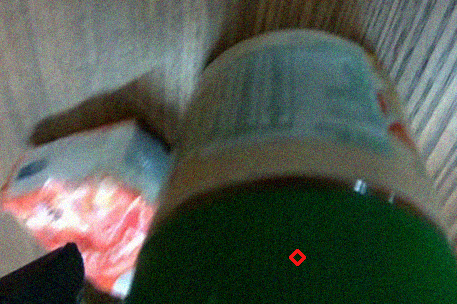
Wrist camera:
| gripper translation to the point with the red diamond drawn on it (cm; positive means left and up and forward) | [-0.4, +3.1, -2.9] |
